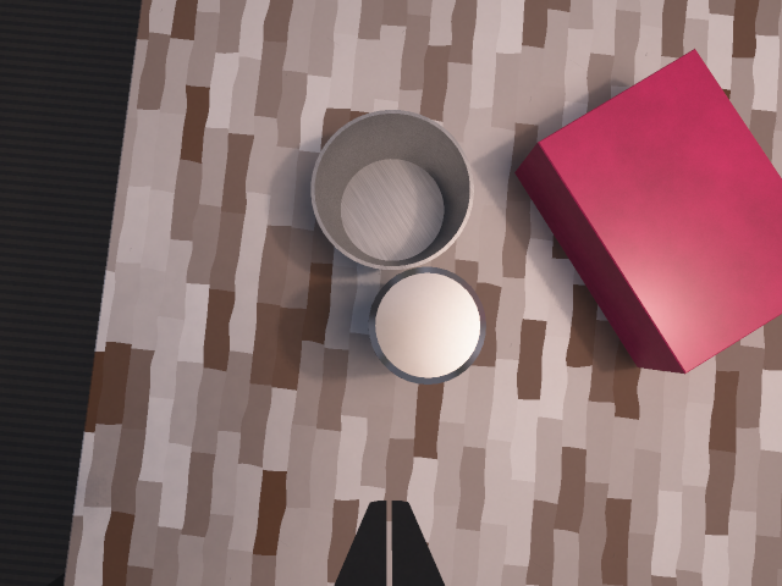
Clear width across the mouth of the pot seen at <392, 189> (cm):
10.2
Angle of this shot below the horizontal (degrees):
86
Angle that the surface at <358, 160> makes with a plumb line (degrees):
11
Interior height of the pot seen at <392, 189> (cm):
6.1
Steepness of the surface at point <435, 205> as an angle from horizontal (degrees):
0
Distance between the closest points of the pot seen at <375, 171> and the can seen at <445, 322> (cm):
0.6
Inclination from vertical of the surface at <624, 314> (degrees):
0
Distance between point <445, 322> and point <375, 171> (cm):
17.0
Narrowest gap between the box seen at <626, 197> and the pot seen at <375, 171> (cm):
4.7
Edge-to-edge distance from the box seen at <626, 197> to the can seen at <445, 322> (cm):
9.4
